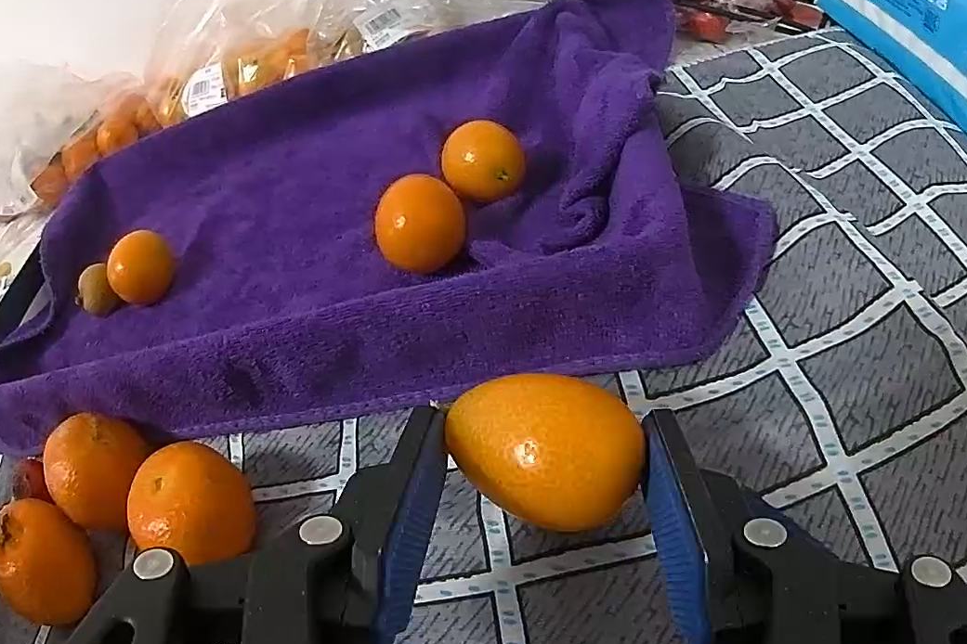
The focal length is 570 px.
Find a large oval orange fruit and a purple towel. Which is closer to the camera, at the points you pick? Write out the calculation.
Large oval orange fruit: at (555, 448), depth ≈ 10.0 cm
Purple towel: at (602, 268), depth ≈ 14.1 cm
Comparison: 10.0 < 14.1
Closer to the camera: large oval orange fruit
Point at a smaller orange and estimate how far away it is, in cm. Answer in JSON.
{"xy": [142, 264], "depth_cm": 20.7}
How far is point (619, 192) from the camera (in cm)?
17.9
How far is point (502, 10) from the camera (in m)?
0.332
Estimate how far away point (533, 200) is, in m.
0.216
